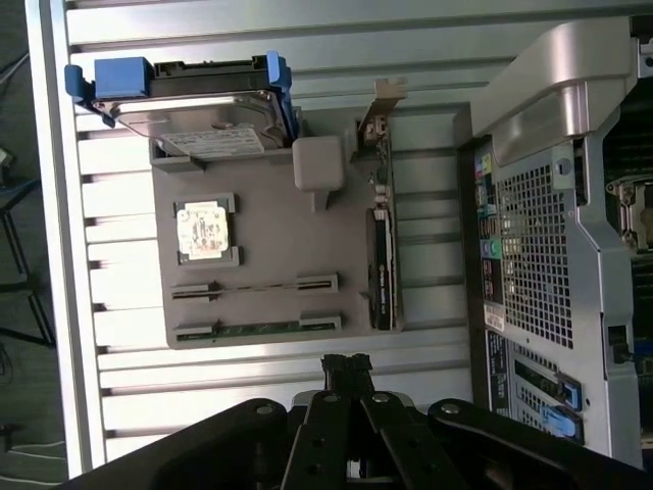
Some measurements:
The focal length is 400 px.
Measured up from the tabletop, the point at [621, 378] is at 16.8cm.
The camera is 37.2cm above the tabletop.
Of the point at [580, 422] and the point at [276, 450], the point at [580, 422] is lower.
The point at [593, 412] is 15.7cm above the tabletop.
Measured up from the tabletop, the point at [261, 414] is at 27.4cm.
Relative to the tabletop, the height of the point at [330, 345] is 0.0cm.
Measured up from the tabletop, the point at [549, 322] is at 11.9cm.
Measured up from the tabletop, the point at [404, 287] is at 0.0cm.
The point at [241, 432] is 28.1cm above the tabletop.
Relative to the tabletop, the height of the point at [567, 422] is 13.9cm.
